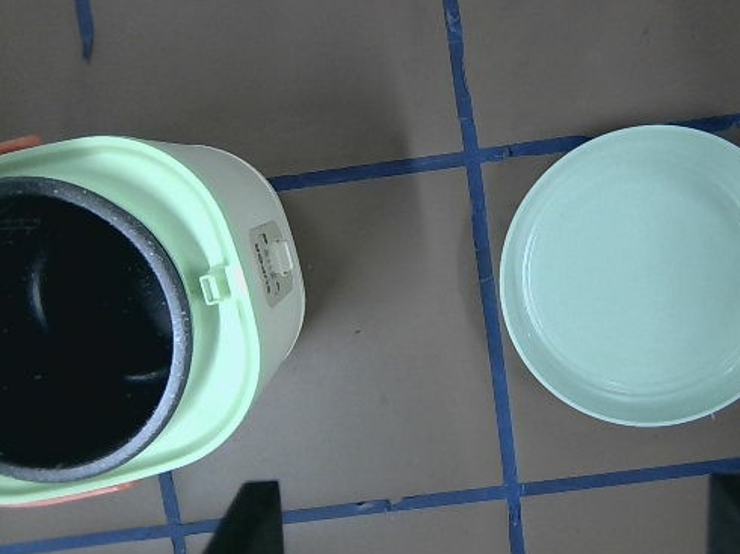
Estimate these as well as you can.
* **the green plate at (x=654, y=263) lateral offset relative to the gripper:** 0.134 m right
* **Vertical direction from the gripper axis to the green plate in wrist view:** up
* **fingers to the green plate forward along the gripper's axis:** 0.316 m
